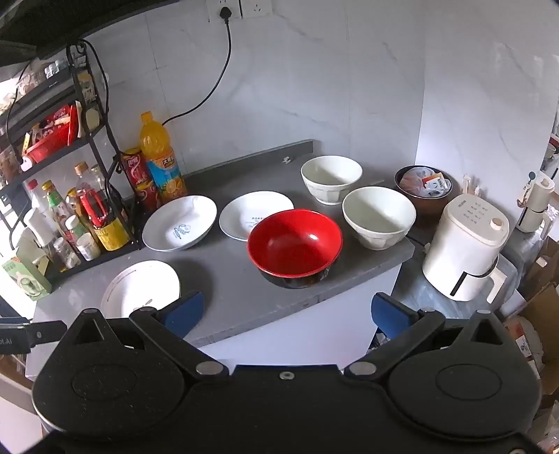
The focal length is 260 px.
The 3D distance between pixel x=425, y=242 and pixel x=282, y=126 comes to 61.3 centimetres.
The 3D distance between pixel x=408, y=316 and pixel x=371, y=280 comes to 44.6 centimetres.
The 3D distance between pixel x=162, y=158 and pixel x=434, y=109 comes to 101.2 centimetres.
